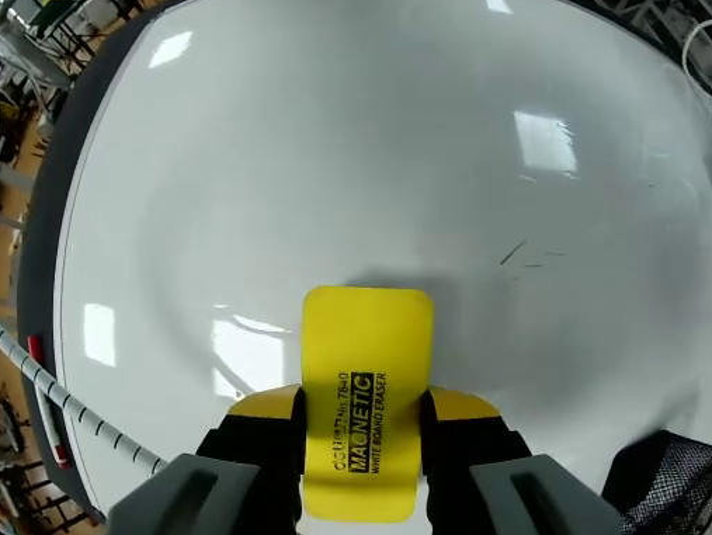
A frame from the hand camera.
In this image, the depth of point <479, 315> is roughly 5.3 inches.
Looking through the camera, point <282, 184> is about 6.0 inches away.
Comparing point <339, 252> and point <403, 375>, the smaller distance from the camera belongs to point <403, 375>.
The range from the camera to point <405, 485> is 3.6 inches.
